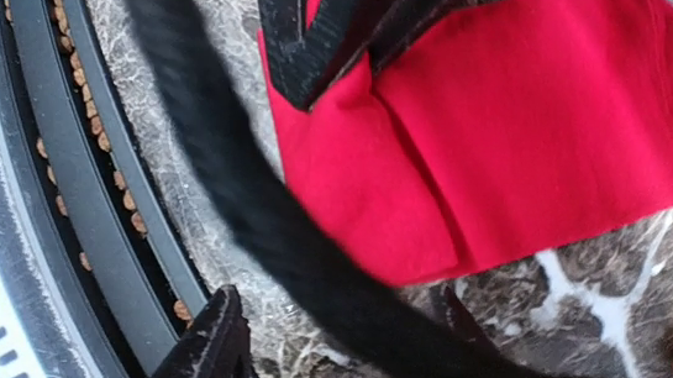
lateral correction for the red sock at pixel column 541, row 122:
right
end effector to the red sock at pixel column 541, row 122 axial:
54 millimetres
